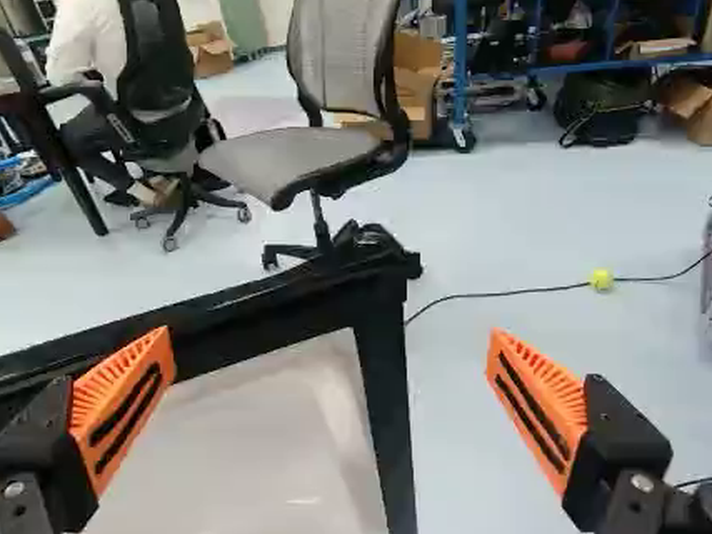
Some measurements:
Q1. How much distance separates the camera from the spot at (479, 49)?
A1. 2.21 meters.

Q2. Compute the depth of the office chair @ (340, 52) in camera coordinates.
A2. 1.14 meters.

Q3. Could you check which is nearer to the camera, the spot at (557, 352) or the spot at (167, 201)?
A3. The spot at (557, 352).

